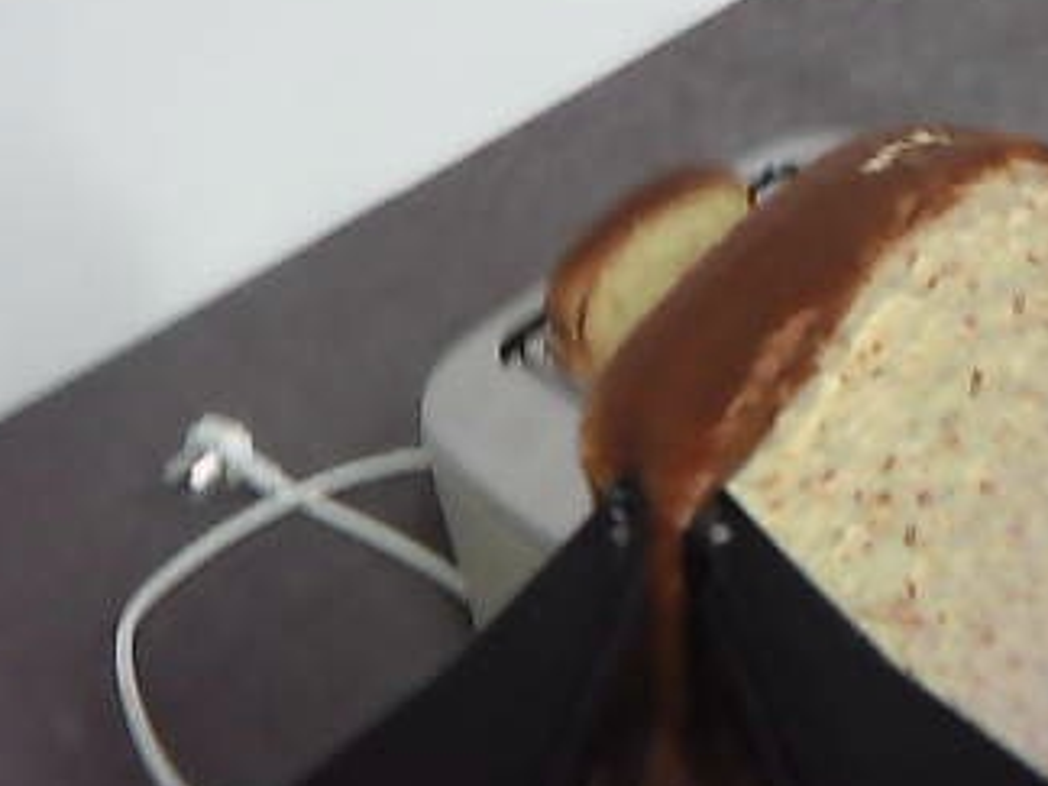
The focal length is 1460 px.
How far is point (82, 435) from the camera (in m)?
0.82
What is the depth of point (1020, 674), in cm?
19.4
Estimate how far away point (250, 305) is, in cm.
89.5
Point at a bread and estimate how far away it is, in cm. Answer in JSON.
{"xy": [677, 218], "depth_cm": 55.6}
